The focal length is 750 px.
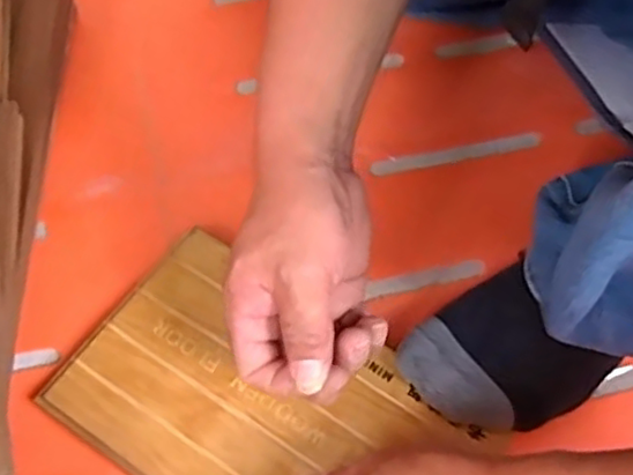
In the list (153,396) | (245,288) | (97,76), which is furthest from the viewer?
(97,76)

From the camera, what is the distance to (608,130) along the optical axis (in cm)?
58.1

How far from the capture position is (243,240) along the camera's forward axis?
375mm

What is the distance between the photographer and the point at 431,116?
0.584 m

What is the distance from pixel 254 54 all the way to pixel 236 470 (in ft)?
1.138

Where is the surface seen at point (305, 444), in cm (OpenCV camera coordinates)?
(-0.6, 12.6, 44.5)

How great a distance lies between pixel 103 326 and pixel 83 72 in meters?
0.233

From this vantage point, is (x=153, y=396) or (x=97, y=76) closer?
(x=153, y=396)

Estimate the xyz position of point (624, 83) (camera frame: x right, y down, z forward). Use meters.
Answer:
(0.237, -0.117, 0.582)

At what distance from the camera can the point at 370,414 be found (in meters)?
0.454

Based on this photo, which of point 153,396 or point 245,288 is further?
point 153,396

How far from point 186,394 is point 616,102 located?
0.387m

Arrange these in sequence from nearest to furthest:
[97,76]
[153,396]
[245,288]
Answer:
[245,288] → [153,396] → [97,76]

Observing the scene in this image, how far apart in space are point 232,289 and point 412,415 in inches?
6.04

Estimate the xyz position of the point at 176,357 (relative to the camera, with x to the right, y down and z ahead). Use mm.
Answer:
(-89, 77, 472)

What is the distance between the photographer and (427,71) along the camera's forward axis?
60.3cm

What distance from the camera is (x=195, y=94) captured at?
617 millimetres

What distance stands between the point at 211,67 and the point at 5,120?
0.196 metres

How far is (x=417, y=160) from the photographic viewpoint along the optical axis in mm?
568

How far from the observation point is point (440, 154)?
1.882 feet

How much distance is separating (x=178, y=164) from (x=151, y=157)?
0.070ft

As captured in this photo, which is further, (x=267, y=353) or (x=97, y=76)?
(x=97, y=76)

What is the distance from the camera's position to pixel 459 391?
0.440 m
